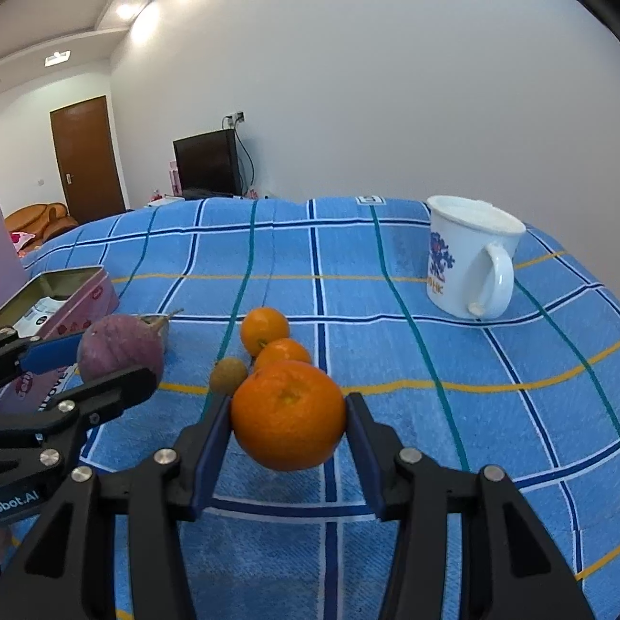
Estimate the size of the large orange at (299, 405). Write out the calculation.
Physical size: about 4.3 cm
Edge pixels: (250, 455), (329, 377)
Size in pixels = sqrt((329 - 250)^2 + (455 - 377)^2) = 111 px
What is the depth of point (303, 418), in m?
0.10
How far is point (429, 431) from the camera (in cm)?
14.6
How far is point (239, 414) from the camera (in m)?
0.11
